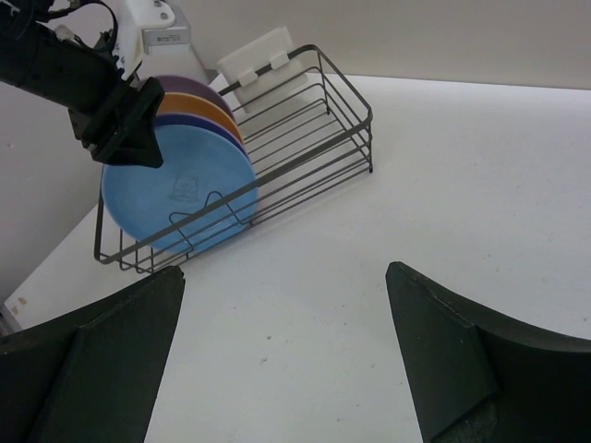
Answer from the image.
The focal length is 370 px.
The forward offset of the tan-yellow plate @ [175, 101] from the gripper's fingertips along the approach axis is 13.8in.
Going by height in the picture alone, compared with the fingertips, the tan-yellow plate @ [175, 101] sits higher.
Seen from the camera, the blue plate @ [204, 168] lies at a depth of 18.7in.
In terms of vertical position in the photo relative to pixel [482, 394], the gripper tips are further up.
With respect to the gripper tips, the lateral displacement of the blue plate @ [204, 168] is 4.5in to the left.
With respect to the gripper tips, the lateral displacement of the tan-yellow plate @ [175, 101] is 6.0in to the left.
